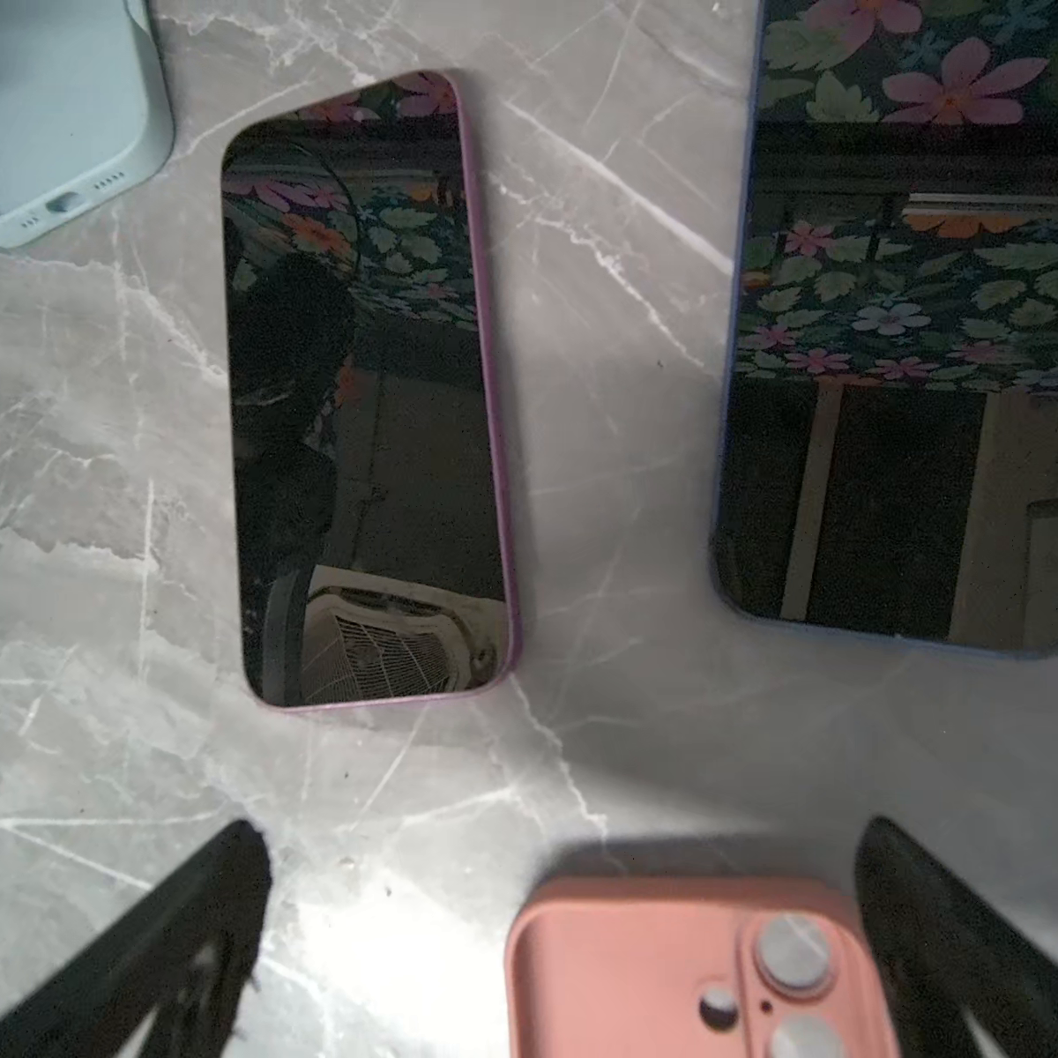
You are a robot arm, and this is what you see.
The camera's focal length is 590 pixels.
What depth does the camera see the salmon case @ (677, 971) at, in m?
About 0.123 metres

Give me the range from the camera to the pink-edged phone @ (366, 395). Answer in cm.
About 14.9 centimetres

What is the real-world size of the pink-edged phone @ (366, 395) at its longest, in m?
About 0.147 metres

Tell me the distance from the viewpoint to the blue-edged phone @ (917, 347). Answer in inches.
About 4.8 inches

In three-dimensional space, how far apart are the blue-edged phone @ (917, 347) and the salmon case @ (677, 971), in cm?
About 13.1 centimetres

